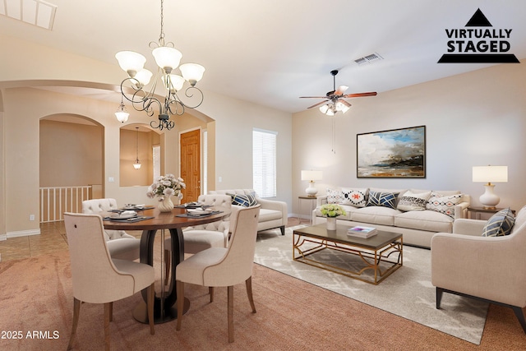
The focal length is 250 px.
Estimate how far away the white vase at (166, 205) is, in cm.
247.5
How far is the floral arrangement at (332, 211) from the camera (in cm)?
339.3
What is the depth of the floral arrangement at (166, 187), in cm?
243.6
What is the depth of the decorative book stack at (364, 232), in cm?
311.9
